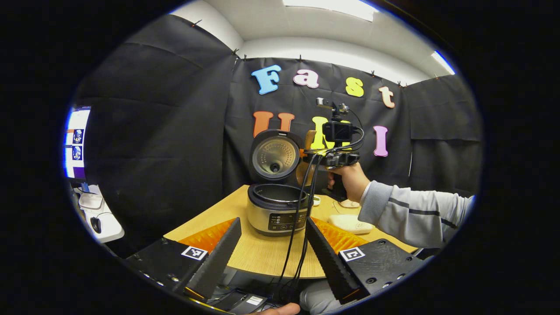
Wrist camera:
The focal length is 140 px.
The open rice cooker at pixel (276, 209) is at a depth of 0.383 meters.
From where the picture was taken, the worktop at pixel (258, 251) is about 0.323 meters away.
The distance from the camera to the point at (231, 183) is 1.068 meters.
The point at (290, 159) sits 0.585 meters from the camera.
